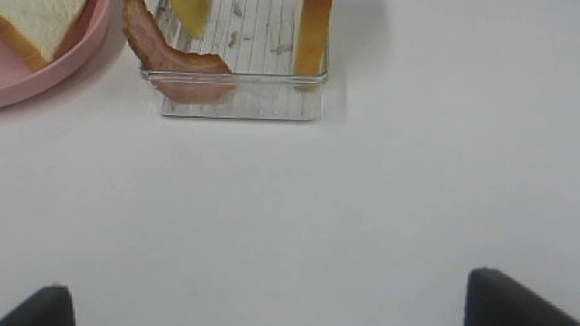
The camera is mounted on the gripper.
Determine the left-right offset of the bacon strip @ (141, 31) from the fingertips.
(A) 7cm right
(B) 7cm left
(B) 7cm left
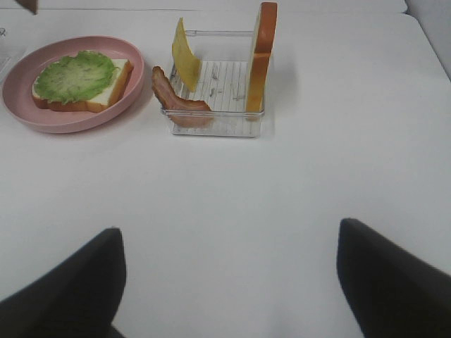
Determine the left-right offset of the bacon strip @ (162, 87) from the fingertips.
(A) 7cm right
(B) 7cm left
(B) 7cm left
